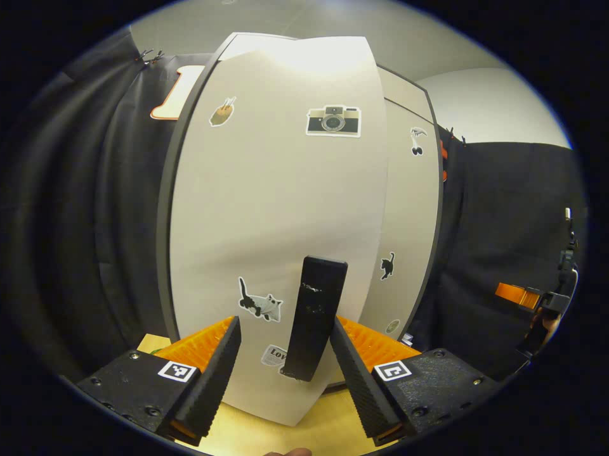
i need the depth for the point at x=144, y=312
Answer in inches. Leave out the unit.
22.1
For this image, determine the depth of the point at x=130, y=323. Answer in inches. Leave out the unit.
19.5
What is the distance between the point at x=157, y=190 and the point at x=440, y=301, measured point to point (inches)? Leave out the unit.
45.0
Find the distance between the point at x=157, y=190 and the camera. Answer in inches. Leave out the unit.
21.0
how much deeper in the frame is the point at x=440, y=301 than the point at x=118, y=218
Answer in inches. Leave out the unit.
5.9
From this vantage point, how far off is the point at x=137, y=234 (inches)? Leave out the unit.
20.8
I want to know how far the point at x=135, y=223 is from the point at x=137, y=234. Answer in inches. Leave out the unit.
1.8
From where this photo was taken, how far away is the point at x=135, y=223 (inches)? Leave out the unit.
20.4
